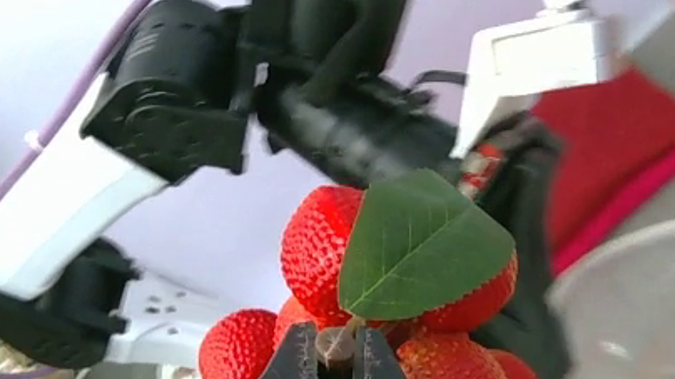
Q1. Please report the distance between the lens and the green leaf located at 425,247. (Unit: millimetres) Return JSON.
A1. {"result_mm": 159}

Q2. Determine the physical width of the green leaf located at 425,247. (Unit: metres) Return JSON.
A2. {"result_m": 0.032}

